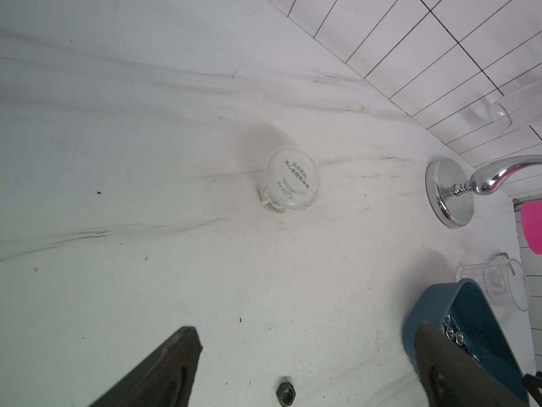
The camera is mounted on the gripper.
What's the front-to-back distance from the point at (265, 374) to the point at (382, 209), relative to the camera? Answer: Approximately 13 cm.
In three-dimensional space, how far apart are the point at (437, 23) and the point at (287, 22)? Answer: Approximately 24 cm.
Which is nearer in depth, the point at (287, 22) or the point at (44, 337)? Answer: The point at (44, 337).
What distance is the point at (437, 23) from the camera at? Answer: Approximately 34 cm.
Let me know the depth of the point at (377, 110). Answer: Approximately 43 cm.
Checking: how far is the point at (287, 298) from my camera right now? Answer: Approximately 28 cm.
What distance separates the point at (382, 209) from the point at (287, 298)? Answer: Approximately 22 cm.
